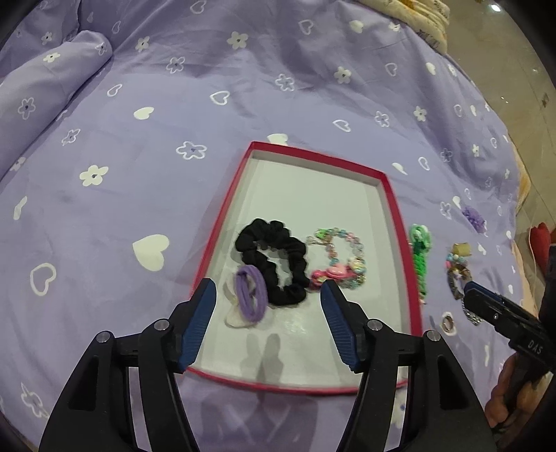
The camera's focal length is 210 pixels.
- quick check: the spot at <363, 118> or the spot at <227, 149> closer to cam?
- The spot at <227, 149>.
- Based on this photo, what's the distance between the spot at <232, 153> and the spot at <227, 149> in metres?
- Approximately 0.011 m.
- Determine whether the spot at <276, 108> is positioned at a distance of less than 0.7 m from the camera. (yes/no)
- Yes.
- Tell me the distance from the viewpoint to the spot at <198, 317>. Give it in metres.
- Approximately 0.085 m.
- Where along the depth axis is the spot at <232, 153>, counting from the camera in metres?
- Approximately 0.283 m.
- Depth of the spot at <117, 257> from the viewer in metres?
- Approximately 0.164 m.
- What is the depth value of the spot at <388, 146> in metres?
- Approximately 0.379 m.
